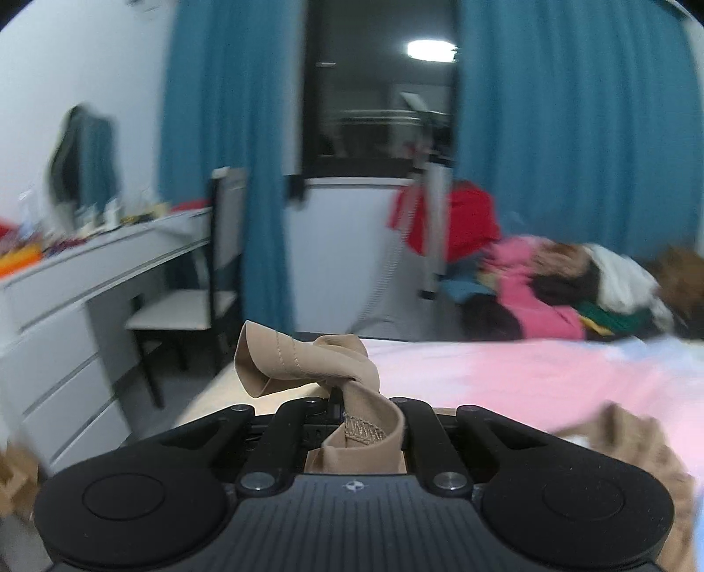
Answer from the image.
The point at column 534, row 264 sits 1.05 m from the camera.
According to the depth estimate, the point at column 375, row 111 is 1.37 m from the camera.
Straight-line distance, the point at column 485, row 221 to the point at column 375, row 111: 0.83 m.
